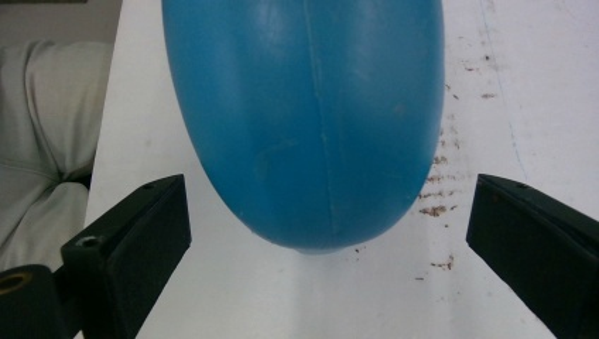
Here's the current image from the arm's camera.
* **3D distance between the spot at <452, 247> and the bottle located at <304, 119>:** 169 millimetres
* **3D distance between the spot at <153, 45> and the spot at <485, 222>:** 264 millimetres
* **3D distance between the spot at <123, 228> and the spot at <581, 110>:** 280 millimetres
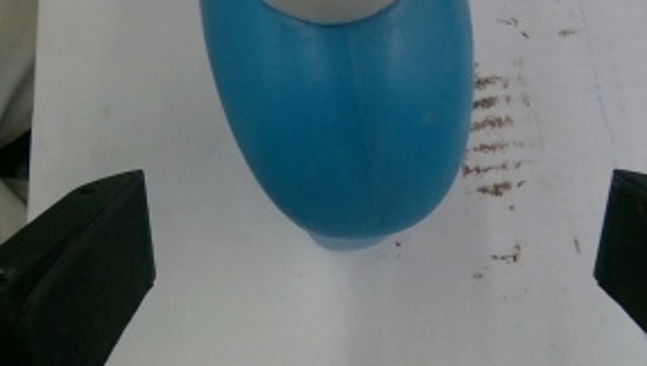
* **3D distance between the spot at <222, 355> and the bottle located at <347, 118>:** 190 millimetres
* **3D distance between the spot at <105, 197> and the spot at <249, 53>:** 35 millimetres
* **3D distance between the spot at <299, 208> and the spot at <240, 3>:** 40 millimetres
